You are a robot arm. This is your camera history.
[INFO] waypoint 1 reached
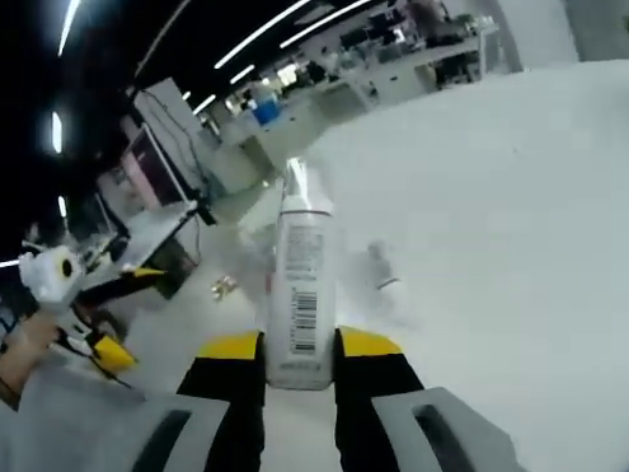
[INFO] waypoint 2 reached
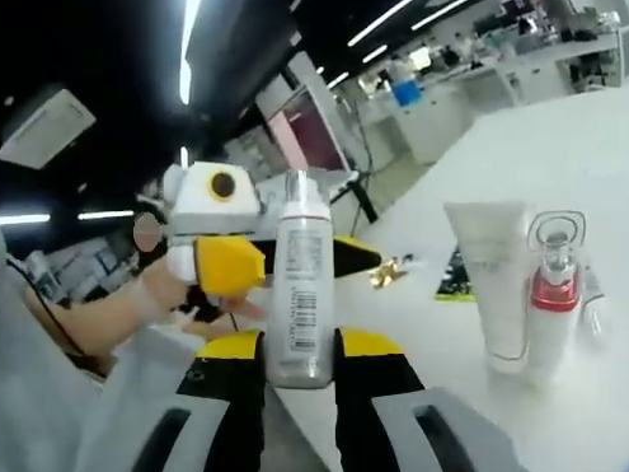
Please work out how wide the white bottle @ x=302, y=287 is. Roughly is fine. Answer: Something like 3 centimetres.
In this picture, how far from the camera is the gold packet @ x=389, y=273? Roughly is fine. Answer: 44 centimetres from the camera.
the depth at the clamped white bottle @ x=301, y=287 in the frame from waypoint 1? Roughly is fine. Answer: Looks like 11 centimetres.
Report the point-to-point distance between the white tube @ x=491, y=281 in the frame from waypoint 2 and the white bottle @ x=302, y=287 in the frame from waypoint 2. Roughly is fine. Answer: Roughly 13 centimetres.
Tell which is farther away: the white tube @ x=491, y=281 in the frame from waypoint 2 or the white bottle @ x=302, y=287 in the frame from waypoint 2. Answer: The white tube is further.
